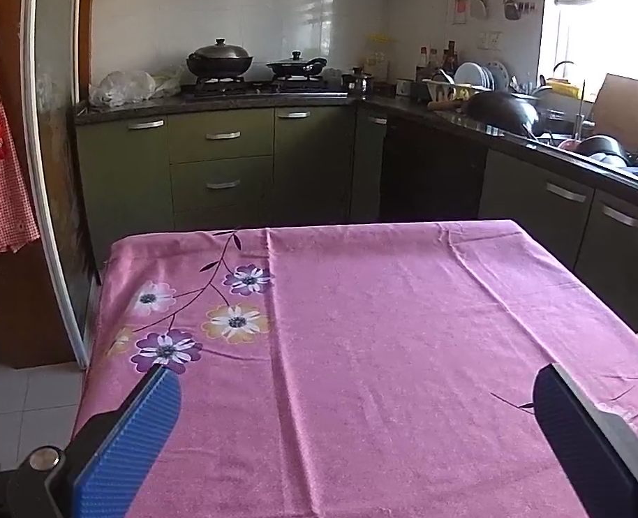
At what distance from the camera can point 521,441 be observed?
0.297 meters

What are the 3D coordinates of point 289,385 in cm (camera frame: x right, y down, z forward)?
(-2.7, 11.0, 36.5)

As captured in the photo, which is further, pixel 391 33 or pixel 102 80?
pixel 391 33

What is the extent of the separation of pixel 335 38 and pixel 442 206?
1388 mm

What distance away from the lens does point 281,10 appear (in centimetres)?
206.3

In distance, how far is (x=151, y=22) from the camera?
1.842 m

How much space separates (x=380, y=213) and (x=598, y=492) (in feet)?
5.972

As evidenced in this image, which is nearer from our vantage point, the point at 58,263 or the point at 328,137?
the point at 58,263

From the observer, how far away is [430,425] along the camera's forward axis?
321mm

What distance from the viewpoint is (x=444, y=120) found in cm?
135.5

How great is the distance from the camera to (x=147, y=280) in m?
0.513

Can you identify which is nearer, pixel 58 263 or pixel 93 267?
pixel 58 263

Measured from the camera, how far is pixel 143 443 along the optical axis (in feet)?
0.303

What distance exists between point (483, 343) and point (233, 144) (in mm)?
1594

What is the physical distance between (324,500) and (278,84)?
2.013 meters

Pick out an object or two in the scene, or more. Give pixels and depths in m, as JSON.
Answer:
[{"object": "pink flowered cloth", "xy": [395, 387], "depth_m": 0.363}]

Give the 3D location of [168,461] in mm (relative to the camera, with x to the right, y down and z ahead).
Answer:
(-115, 151, 282)

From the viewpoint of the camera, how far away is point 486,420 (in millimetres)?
321
